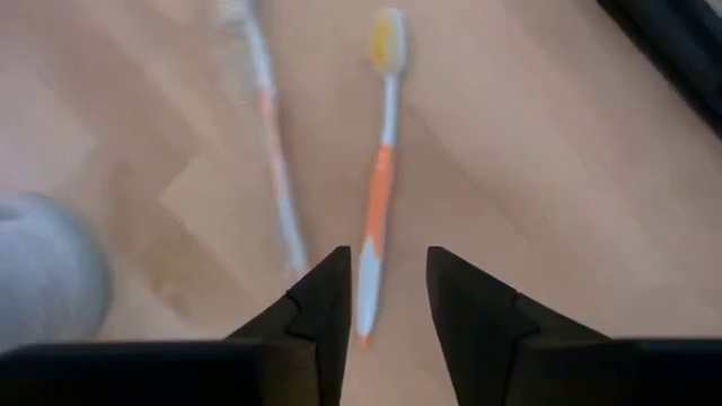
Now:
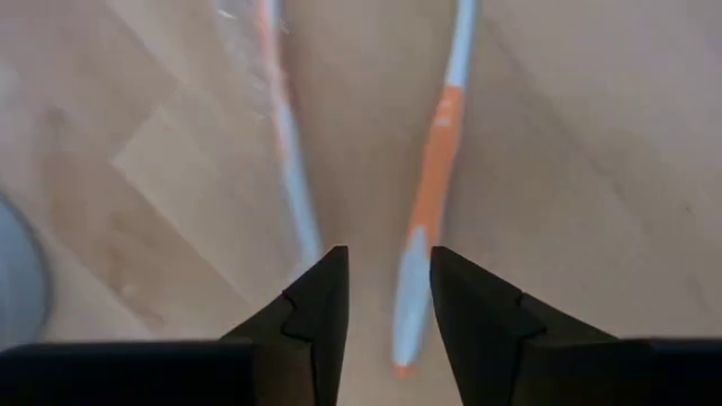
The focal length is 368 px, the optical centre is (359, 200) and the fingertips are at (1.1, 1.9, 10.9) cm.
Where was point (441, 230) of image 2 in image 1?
[385, 238]
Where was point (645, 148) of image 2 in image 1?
[520, 180]
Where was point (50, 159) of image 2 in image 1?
[116, 197]
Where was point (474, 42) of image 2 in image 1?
[398, 116]
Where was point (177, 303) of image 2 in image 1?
[203, 302]
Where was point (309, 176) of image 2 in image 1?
[296, 204]
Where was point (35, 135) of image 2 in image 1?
[104, 181]
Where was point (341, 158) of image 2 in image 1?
[316, 191]
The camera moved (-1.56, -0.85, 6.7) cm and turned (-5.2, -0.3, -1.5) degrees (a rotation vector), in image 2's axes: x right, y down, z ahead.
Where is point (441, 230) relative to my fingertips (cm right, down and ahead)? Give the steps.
In image 1: (385, 238)
Lens distortion: small
With the camera's turn undone = (385, 238) rotated by (5.2, 0.3, 1.5) degrees = (386, 205)
Disparity in x = 386 − 441 = -55 px
Pixels from centre = 386 − 359 = 27 px
Depth = (focal length × move right − pixels from centre × move ahead) / disparity = (368 × (-1.56) − 27 × 6.7) / (-55) = (-574.08 − 180.9) / (-55) = -754.98 / (-55) = 13.7 cm
Right of the camera = (x − centre x) × depth / focal length = (441 − 359) × 13.7 / 368 = 3.1 cm
Down from the camera = (y − centre y) × depth / focal length = (230 − 200) × 13.7 / 368 = 1.1 cm
From the fingertips = (right, down, depth) − fingertips = (3.1, 1.1, 13.7) − (1.1, 1.9, 10.9) = (2.0, -0.8, 2.8) cm
Between the fingers? no
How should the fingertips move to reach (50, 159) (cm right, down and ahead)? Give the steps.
In image 1: (116, 197)
Lens distortion: small
With the camera's turn undone = (116, 197) rotated by (5.2, 0.3, 1.5) degrees = (118, 157)
Disparity in x = 118 − 50 = 68 px
Pixels from centre = 118 − 359 = -241 px
Depth = (focal length × move right − pixels from centre × move ahead) / disparity = (368 × (-1.56) − (-241) × 6.7) / 68 = (-574.08 − (-1614.7)) / 68 = 1040.62 / 68 = 15.3 cm
Right of the camera ≈ -13.0 cm
Down from the camera ≈ -1.7 cm
From the fingertips = (right, down, depth) − fingertips = (-13.0, -1.7, 15.3) − (1.1, 1.9, 10.9) = (-14.1, -3.6, 4.4) cm
Between the fingers? no
